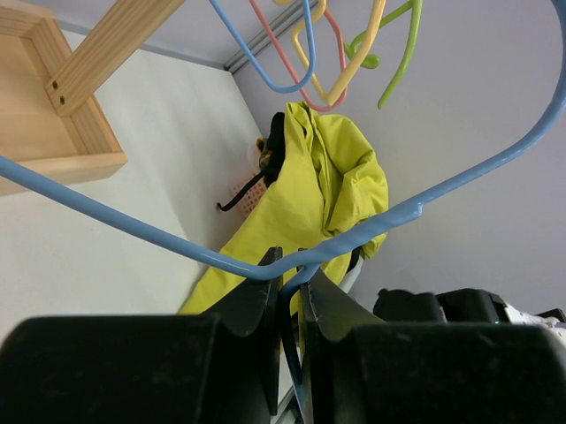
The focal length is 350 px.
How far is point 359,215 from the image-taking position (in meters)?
0.59

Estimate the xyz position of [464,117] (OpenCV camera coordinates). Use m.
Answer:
(0.380, -0.205, 0.734)

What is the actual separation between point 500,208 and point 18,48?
89.2 centimetres

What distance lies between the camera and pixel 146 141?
0.58 m

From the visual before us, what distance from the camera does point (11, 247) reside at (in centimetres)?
36.8

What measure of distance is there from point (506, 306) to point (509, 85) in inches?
19.14

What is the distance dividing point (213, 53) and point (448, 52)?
0.56 m

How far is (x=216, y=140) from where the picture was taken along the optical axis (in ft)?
2.46

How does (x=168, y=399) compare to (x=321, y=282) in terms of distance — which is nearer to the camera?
(x=168, y=399)

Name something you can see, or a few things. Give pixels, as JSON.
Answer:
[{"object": "hanger", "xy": [130, 223]}]

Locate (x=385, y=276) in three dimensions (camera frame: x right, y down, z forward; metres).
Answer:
(0.250, 0.162, 0.882)

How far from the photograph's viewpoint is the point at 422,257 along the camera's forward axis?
0.83 meters

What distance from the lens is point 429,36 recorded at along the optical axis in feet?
2.42

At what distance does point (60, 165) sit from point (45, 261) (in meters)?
0.11

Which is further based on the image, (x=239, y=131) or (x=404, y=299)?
(x=239, y=131)

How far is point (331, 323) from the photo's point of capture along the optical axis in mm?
73

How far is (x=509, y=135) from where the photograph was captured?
70.1 cm

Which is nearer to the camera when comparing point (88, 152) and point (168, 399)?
point (168, 399)
